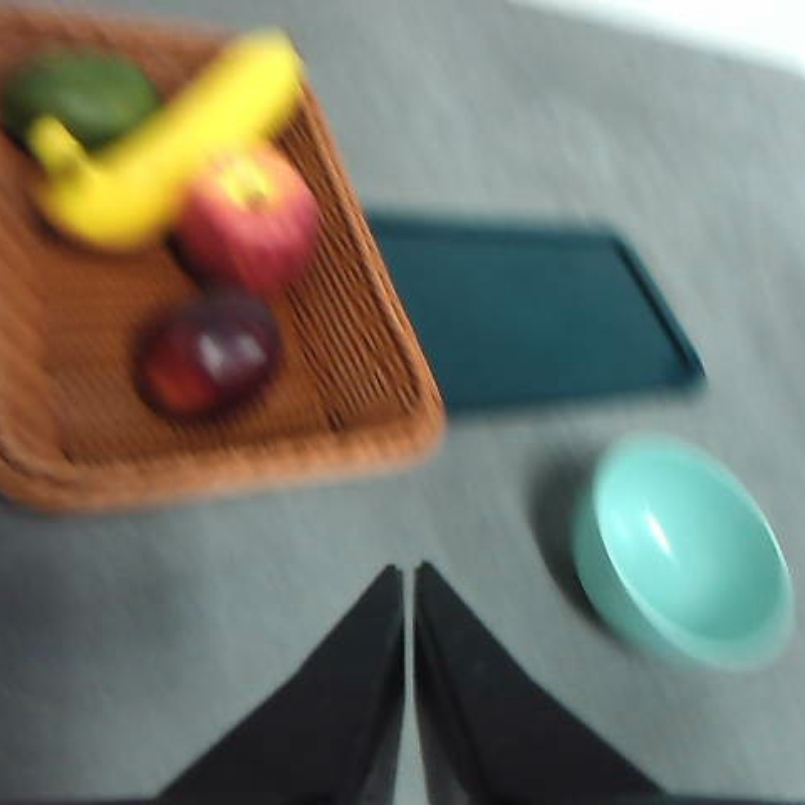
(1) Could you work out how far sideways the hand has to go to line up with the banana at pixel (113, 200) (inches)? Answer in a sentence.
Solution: The left-right offset of the banana at pixel (113, 200) with respect to the end effector is 5.4 in left.
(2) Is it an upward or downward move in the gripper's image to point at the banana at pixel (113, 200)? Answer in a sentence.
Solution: For pointing at the banana at pixel (113, 200), the required shift in the wrist image is up.
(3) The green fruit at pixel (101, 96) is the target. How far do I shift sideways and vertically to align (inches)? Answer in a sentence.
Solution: The gripper is lined up with the green fruit at pixel (101, 96) once it moves 6.2 in left and 3.2 in up.
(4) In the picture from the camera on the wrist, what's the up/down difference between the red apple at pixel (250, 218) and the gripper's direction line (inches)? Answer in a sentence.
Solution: Viewed through the wrist-mounted camera, the red apple at pixel (250, 218) is displaced vertically from the gripper's boresight by 1.0 in up.
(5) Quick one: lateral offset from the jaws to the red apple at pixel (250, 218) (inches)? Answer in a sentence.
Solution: Relative to the jaws, the side-to-side position of the red apple at pixel (250, 218) is 3.1 in left.
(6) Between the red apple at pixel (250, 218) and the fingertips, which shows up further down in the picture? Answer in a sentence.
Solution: The fingertips are further down in the picture.
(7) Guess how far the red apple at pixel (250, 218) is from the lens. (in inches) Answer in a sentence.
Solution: In this image, the depth of the red apple at pixel (250, 218) is roughly 14.4 in.
